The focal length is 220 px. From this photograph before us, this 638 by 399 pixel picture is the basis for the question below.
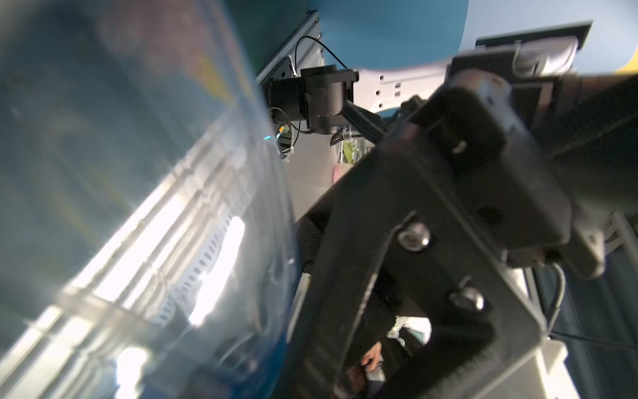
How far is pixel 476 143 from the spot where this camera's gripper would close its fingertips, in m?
0.088

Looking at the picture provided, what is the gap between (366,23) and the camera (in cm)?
52.0

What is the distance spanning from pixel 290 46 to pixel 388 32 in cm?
27.3

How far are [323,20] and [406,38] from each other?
0.203 metres

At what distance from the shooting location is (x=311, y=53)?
0.503 m

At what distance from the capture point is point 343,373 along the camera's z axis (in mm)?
73

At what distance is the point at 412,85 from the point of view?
34.0 centimetres

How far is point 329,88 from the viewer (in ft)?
1.100

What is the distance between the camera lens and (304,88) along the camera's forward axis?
35.9 centimetres

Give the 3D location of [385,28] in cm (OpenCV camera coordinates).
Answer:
(16.6, -41.1, 52.6)

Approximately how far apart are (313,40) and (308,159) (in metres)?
0.247

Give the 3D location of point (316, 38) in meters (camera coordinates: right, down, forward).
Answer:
(0.004, -0.380, 0.515)

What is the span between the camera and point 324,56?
57.4 centimetres

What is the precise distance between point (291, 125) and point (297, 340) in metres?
0.429

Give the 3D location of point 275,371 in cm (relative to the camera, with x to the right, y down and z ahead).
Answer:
(-2.1, 7.8, 11.9)

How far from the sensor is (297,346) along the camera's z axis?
0.061 meters

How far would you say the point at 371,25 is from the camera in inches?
20.59

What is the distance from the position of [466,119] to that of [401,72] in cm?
34.3
